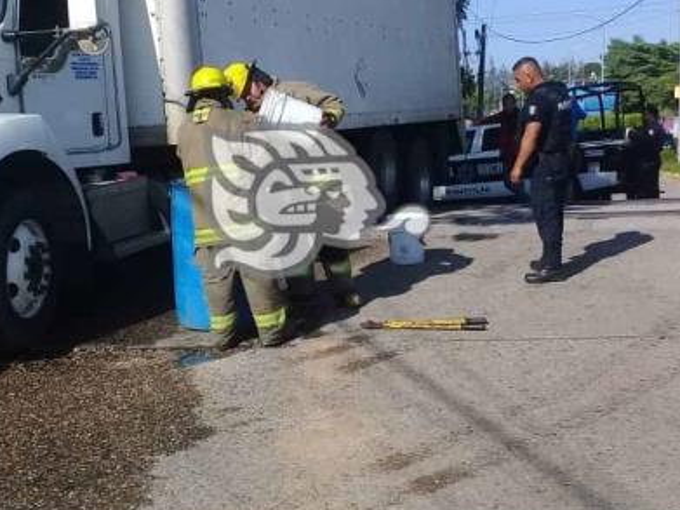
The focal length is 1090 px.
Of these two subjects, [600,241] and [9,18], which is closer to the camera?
[9,18]

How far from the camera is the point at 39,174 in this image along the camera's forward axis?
693cm

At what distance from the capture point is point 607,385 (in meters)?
5.64

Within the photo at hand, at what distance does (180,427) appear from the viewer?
5.31 m

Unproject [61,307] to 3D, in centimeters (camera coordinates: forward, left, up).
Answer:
(828, 212, -40)

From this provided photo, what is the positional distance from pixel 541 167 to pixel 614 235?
2469 millimetres

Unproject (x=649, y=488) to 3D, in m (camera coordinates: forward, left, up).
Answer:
(4.30, -1.20, -0.90)

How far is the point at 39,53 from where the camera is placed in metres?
7.21

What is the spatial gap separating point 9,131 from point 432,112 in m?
8.31

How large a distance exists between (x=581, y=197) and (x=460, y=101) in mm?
2395

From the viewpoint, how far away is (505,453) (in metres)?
4.74

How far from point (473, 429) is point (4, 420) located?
234 centimetres

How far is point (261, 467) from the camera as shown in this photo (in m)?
4.72

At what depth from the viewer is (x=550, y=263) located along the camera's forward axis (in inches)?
320

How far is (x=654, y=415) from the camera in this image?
5152 mm

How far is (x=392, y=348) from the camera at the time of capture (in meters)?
6.51

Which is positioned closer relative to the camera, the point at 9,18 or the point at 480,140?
the point at 9,18

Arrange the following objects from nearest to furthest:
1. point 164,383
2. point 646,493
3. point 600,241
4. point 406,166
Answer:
point 646,493, point 164,383, point 600,241, point 406,166

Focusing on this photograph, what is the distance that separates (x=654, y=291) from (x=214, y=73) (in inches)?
138

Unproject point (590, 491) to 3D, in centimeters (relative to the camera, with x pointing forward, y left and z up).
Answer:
(429, -97, -91)

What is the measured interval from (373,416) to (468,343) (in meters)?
1.43

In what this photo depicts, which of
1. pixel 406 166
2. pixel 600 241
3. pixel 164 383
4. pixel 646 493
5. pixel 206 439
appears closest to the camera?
pixel 646 493

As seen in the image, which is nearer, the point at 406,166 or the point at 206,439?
the point at 206,439
